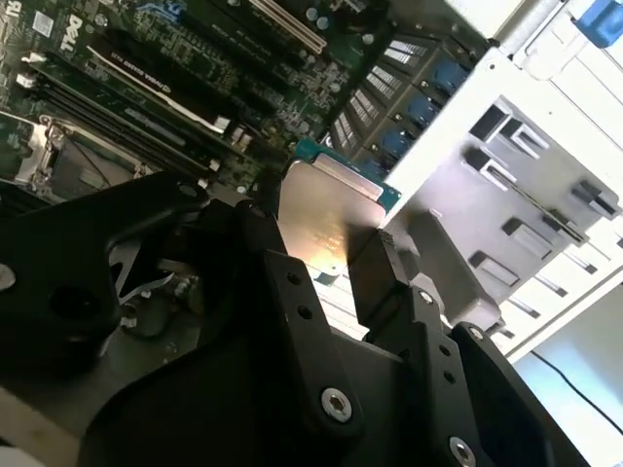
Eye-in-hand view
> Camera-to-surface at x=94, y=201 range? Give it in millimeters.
86 mm
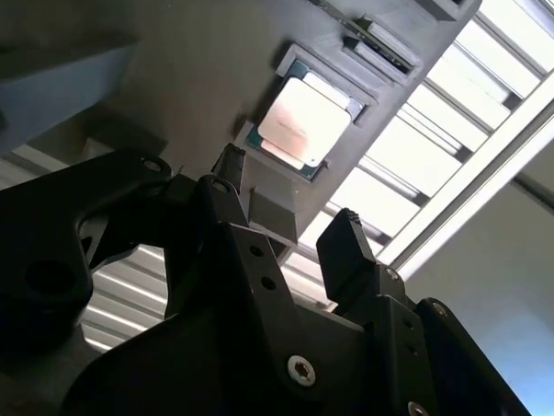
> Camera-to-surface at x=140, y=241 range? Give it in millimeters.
102 mm
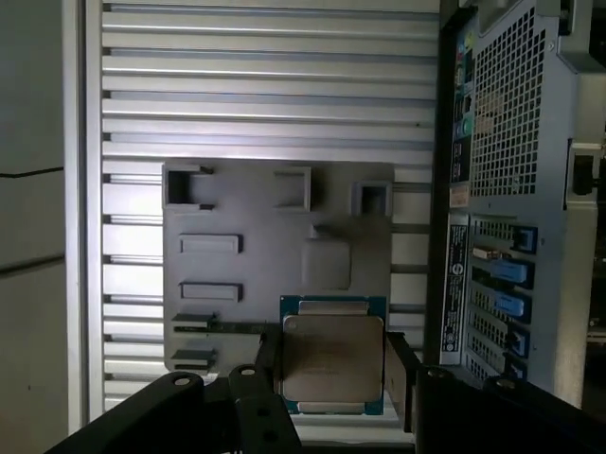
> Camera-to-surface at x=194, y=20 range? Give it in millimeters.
347 mm
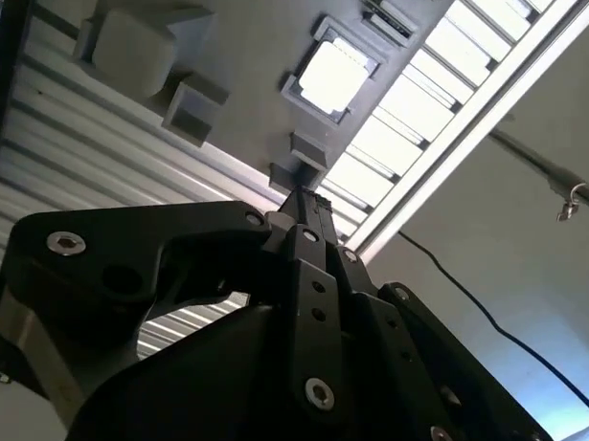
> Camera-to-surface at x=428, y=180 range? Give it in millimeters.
352 mm
